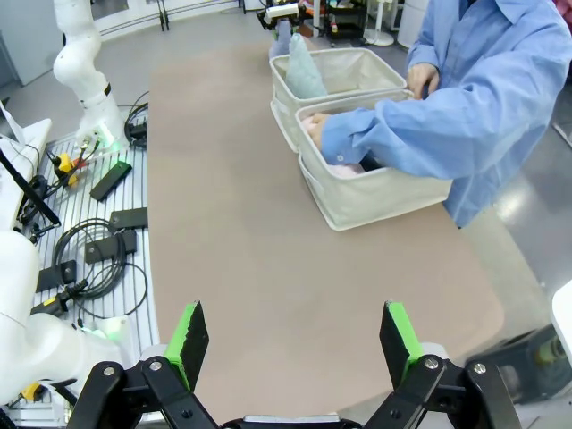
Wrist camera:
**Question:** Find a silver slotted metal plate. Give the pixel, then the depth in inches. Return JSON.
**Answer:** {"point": [94, 191], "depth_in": 33.7}

